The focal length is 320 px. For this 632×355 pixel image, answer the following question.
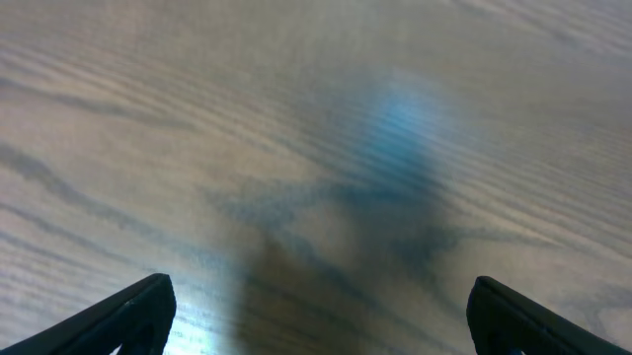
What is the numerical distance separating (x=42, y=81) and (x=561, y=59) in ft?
1.264

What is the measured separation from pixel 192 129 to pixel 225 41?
7.4cm

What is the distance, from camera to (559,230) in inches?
8.26

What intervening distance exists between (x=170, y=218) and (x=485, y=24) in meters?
0.285

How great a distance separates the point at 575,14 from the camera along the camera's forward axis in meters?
0.283

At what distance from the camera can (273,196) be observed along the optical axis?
19.7 cm

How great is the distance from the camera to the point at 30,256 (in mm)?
170

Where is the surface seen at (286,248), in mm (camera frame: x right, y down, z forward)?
(-18, 41, 187)

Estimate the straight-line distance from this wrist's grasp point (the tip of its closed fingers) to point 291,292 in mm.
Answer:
90

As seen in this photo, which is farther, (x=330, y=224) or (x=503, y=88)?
(x=503, y=88)

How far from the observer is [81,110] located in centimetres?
20.1

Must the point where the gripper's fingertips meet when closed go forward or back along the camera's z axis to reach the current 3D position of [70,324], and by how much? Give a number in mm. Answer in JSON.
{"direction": "back", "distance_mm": 32}

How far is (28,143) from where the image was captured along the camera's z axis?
19.1cm

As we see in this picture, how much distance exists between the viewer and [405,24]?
0.256m

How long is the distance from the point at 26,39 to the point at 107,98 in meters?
0.073

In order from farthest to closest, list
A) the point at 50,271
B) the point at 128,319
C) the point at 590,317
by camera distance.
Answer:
the point at 590,317 → the point at 50,271 → the point at 128,319

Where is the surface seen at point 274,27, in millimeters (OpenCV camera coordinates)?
(-33, -114, 241)

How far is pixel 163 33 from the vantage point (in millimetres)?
228

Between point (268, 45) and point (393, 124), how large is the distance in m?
0.108

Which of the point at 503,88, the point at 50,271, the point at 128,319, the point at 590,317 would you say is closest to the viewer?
the point at 128,319

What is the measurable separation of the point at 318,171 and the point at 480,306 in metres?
0.132

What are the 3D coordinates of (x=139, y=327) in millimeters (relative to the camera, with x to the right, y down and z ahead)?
(-45, 38, 80)

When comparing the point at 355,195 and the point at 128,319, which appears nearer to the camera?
the point at 128,319

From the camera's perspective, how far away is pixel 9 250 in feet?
0.558

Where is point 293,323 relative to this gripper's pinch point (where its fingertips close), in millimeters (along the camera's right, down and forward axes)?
(-12, 46, 79)

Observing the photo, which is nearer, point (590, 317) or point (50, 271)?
point (50, 271)

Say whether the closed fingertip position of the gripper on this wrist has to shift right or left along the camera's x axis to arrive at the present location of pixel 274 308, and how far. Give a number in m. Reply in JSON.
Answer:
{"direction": "left", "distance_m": 0.023}
